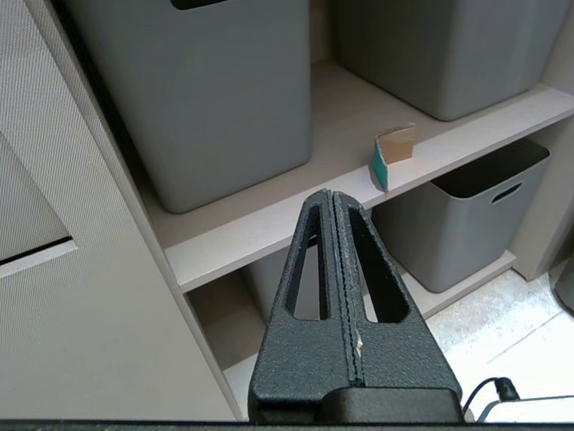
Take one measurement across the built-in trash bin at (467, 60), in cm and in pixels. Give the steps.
Real size ≈ 37.3 cm
Edge pixels: (340, 60), (546, 60)
Apparent size = 546 − 340 = 206 px
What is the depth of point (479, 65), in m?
0.579
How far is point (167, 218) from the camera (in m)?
0.517
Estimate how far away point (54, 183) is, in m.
0.292
